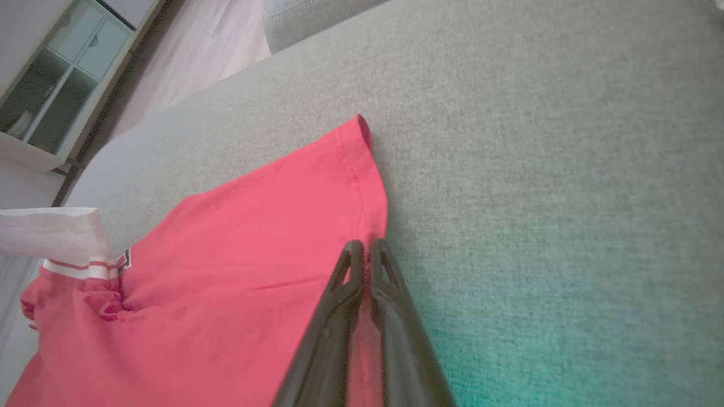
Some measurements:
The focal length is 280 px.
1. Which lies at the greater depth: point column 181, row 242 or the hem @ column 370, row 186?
point column 181, row 242
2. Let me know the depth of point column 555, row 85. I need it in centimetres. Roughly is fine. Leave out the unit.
13
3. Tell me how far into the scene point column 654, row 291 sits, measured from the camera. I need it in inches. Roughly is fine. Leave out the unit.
3
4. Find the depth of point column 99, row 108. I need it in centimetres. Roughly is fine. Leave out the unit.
169
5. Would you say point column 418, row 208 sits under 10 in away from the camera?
yes
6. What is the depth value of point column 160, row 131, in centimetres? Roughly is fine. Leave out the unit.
34
